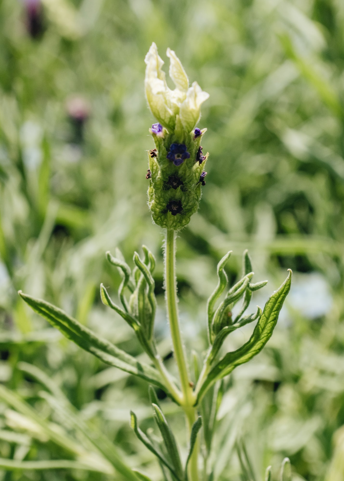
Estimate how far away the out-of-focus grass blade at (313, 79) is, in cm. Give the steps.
Edge pixels: (280, 34), (342, 114)
True size ≈ 4.0 cm
Size in the image = √((342 − 280)² + (114 − 34)²) = 101 px
Focal length ≈ 1140 px
Distance from the camera = focal length × true size / size in the image = 1140 × 4.0 / 101 = 45.1 cm
